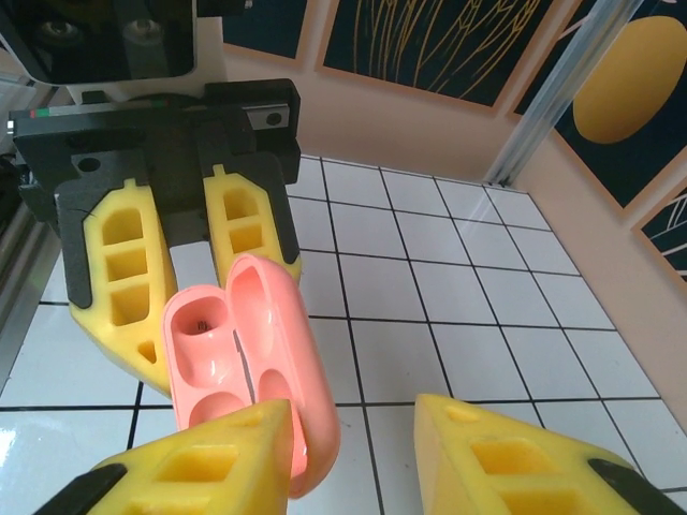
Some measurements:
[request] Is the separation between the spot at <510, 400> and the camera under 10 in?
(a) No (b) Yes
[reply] a
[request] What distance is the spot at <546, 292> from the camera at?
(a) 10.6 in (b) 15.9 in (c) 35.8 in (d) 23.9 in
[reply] d
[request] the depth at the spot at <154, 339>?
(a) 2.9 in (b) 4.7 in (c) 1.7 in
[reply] b
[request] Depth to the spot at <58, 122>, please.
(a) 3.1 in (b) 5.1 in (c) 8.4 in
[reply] b
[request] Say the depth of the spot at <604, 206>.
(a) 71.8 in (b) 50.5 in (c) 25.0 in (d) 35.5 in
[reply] c
